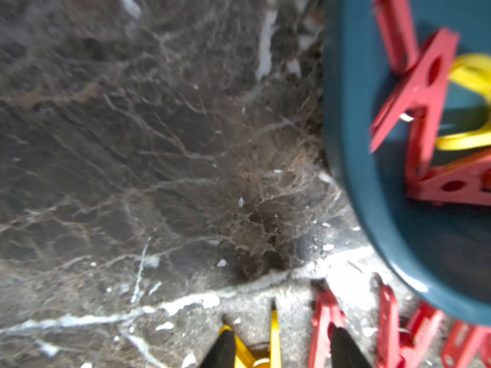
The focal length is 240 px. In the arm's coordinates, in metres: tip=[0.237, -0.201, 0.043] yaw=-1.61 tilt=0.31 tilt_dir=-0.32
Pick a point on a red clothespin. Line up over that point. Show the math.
Red clothespin: at (329, 316)
Where the gripper would land: (275, 296)
Gap right in the image ~ 0.025 m
Gap up in the image ~ -0.005 m
Image right, in the arm's axes = (cos(yaw), sin(yaw)) = (cos(-1.61), sin(-1.61)) = (-0.039, -0.999)
Image up, in the arm's axes = (-sin(yaw), cos(yaw)) = (0.999, -0.039)
Move = gap right * image right + gap up * image up = 0.025 * (-0.039, -0.999) + (-0.005) * (0.999, -0.039) = (-0.006, -0.025) m
New position = tip + move = (0.237, -0.201) + (-0.006, -0.025) = (0.231, -0.226) m
Length of the move = sqrt((-0.006)**2 + (-0.025)**2) = 0.026 m
Lined up before moving (within 0.02 m)? 0.026 >= 0.02, so no
